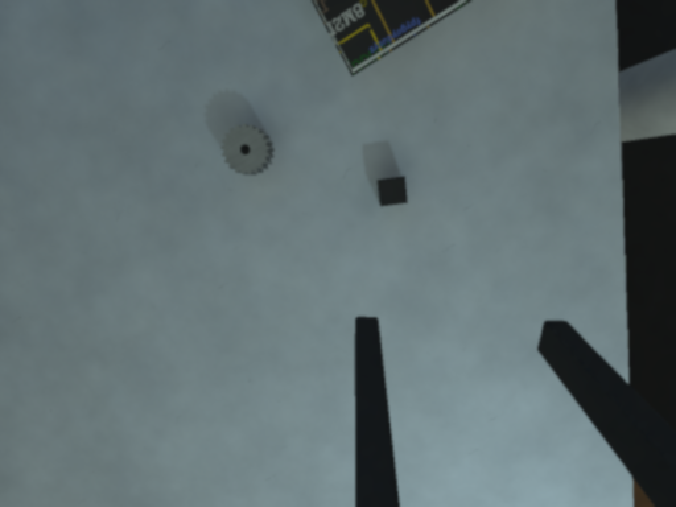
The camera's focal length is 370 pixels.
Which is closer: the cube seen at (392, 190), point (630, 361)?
The cube seen at (392, 190).

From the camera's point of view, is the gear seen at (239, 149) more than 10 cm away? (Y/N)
Y.

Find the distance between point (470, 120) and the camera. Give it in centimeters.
29.8 cm.

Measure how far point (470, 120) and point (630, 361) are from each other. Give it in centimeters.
82.2 cm.

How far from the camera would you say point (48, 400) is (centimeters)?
36.2 cm.

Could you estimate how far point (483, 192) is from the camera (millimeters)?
309 mm.

